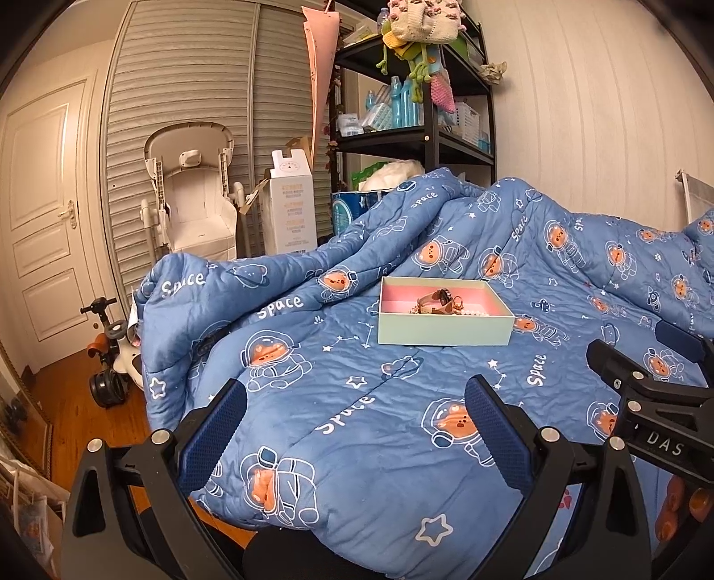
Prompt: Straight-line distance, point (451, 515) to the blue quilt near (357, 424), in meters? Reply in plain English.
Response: Just about 0.122m.

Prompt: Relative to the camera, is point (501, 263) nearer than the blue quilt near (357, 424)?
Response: nope

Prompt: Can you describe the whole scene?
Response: Black gripper jaws with blue pads reach over a bed covered by a rumpled blue quilt printed with cartoon astronauts, and a pale green box with a pink inside sits on it. Behind the bed are a black shelf full of household items, a folded white chair and a slatted closet front. A white door and a small ride-on toy are on the left, over a wooden floor.

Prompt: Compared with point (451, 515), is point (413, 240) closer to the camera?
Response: nope

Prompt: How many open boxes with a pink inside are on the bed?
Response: Just one.

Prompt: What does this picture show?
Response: A bedroom seen from a gripper's camera, with a small open box holding some brownish items on a blue space-themed quilt.

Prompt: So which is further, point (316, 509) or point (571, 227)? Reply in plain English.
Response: Point (571, 227), by depth.

